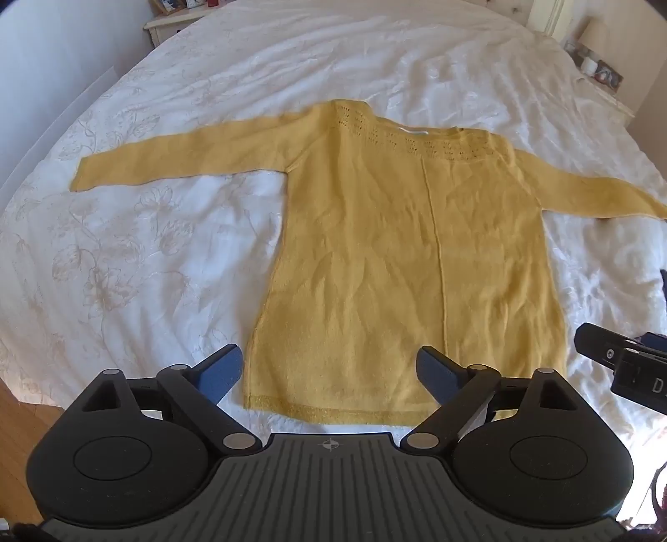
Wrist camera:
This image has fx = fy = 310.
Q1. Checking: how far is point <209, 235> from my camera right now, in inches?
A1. Approx. 14.4 inches

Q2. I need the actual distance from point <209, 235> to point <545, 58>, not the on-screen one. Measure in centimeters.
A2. Approx. 135.6 centimeters

